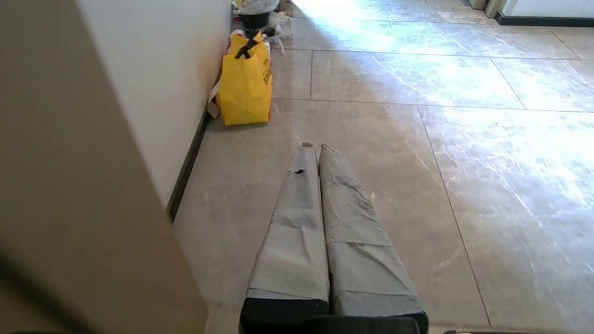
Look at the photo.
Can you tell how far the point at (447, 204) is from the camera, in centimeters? ~98.1 centimeters.
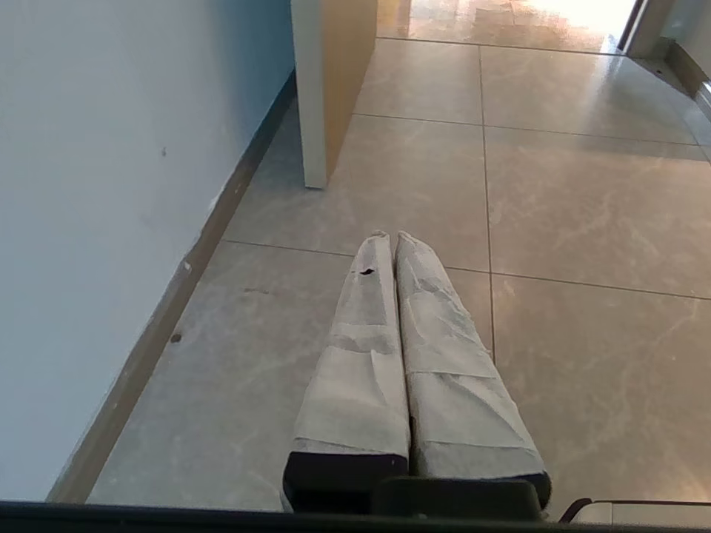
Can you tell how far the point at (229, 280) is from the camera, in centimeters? ~101.5 centimeters.
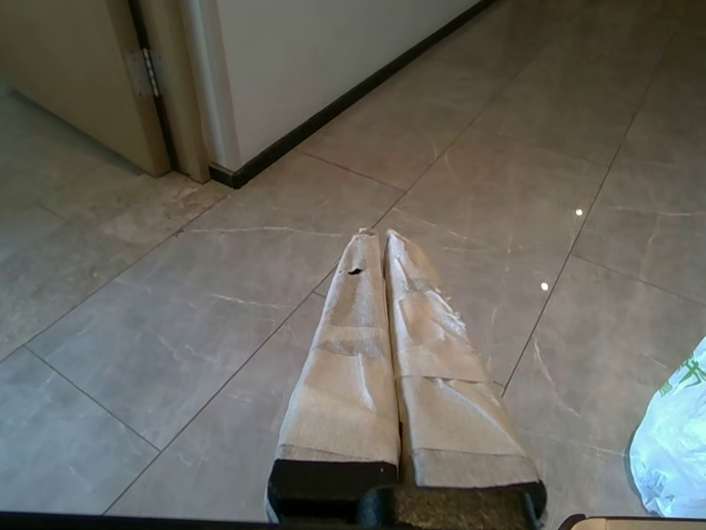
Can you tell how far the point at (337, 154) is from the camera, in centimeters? ~143.1 centimeters.
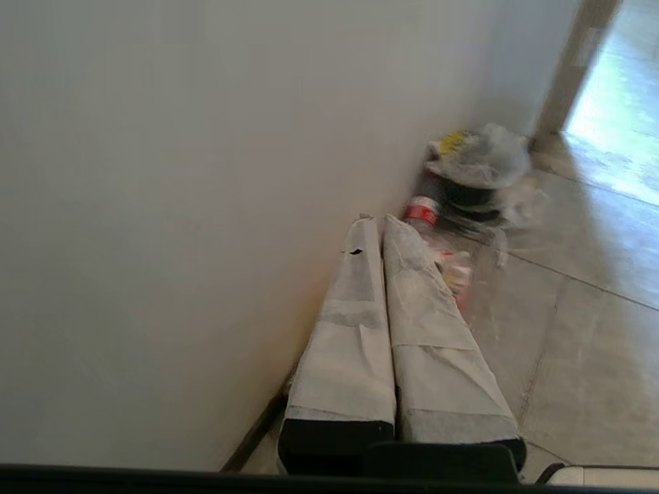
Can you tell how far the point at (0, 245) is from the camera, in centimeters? ~27.1 centimeters.
